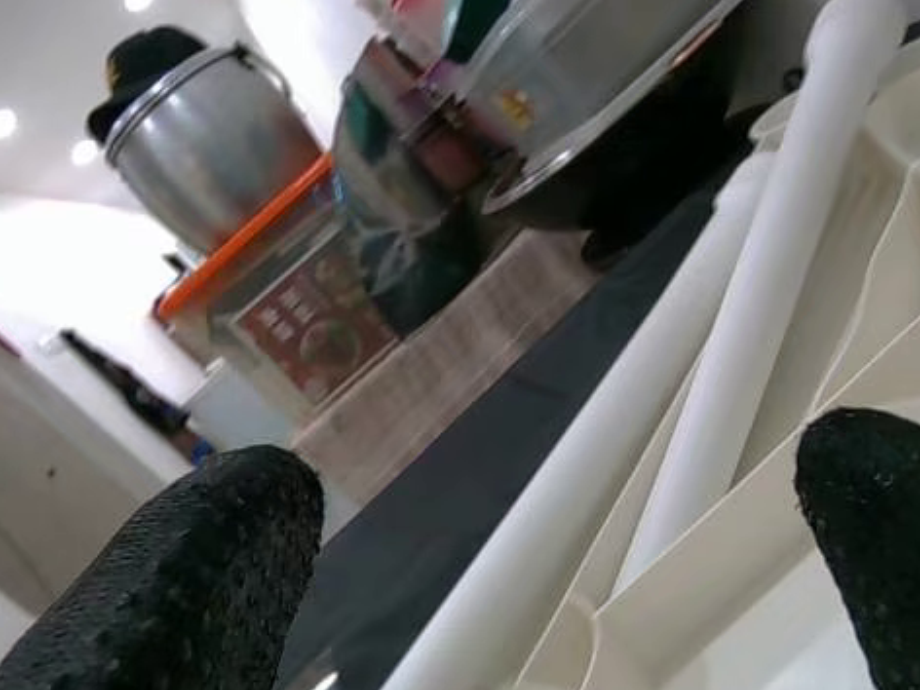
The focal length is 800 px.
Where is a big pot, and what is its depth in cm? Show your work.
Location: (215, 139)
Opposite edges: (143, 204), (283, 80)
Span in pixels = √((283 - 143)² + (204 - 80)²) = 187 px
Physical span ≈ 26.5 cm
Depth = focal length · physical span / span in pixels = 800 · 26.5 / 187 = 113.4 cm
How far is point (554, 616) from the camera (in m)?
0.279
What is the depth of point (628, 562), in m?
0.296
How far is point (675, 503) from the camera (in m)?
0.302
